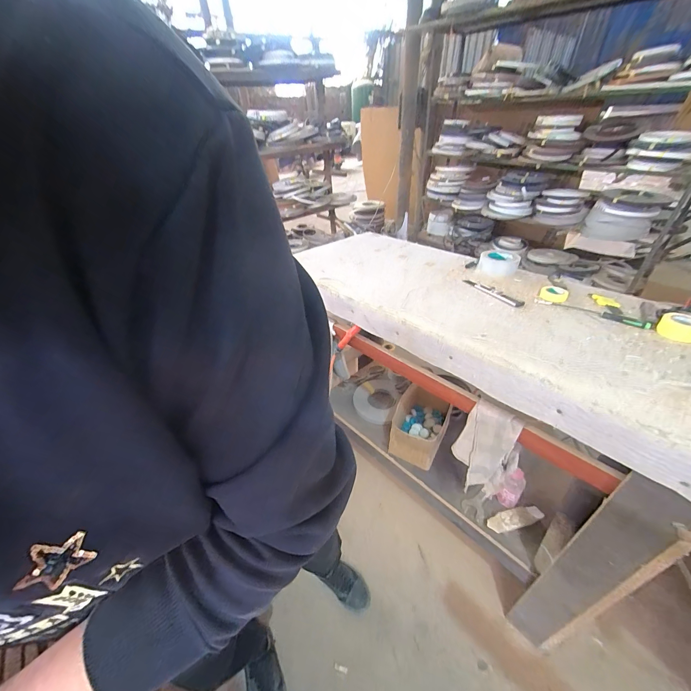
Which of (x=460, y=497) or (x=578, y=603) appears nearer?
(x=578, y=603)

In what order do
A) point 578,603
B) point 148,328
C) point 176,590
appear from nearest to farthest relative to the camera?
point 148,328
point 176,590
point 578,603

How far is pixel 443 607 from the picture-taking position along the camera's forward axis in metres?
1.05

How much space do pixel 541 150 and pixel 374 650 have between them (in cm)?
289.1

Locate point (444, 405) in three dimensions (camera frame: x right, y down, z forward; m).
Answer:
(0.389, 0.235, 1.214)

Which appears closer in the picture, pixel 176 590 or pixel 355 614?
pixel 176 590

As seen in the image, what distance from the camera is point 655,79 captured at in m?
1.68

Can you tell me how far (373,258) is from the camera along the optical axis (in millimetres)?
1122

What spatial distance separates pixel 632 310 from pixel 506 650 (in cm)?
106.0

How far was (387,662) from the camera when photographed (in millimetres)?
961

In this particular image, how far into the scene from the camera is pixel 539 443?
0.67 meters

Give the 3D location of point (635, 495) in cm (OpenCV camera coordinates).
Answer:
(50.4, 26.1, 53.9)

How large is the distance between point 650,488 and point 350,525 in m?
1.00

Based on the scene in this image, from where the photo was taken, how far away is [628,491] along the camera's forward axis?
54.5 centimetres

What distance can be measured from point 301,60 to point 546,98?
66.27 inches

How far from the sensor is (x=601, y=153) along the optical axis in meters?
2.02

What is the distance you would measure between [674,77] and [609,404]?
233.4 centimetres

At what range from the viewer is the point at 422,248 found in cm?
112.5

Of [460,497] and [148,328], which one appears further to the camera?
[460,497]

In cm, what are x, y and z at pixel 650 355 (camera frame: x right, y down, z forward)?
(60.9, 2.0, 61.9)

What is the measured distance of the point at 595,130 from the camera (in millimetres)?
2040

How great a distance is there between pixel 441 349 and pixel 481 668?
3.264ft

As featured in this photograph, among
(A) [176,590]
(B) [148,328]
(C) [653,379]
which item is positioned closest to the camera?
(B) [148,328]
